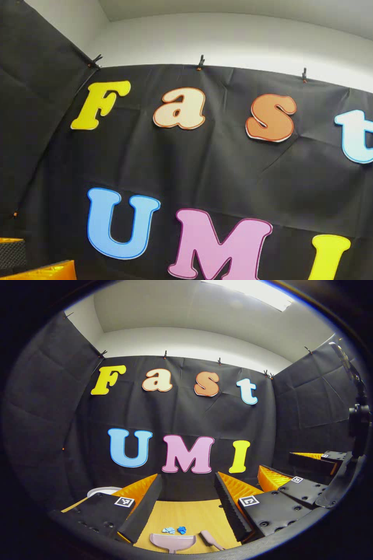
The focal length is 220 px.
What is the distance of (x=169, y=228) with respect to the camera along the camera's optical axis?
71.2 centimetres

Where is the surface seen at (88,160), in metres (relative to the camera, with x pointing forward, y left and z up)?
(0.890, 0.435, -0.067)

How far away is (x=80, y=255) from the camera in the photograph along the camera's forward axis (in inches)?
29.81

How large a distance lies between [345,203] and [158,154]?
71.8 centimetres

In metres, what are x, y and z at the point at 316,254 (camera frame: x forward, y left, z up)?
(0.543, -0.435, -0.420)

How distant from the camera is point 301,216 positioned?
613 millimetres

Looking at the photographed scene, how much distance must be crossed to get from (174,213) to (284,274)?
0.462 m

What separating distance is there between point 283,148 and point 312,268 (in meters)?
0.505

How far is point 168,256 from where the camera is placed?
676 millimetres

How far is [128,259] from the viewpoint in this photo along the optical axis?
0.706 metres

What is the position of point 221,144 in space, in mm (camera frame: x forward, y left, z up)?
(769, -124, -18)

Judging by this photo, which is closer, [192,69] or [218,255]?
[218,255]

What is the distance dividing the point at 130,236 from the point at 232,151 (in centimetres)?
52.1

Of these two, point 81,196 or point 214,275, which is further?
point 81,196

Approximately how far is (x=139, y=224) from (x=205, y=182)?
0.995ft

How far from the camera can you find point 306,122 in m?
0.735

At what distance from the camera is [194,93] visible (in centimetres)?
88.2

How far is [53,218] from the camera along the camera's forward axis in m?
0.834

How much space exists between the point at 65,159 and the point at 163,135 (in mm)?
494

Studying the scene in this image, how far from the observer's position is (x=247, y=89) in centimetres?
84.7

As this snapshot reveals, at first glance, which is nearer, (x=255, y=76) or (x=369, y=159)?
(x=369, y=159)
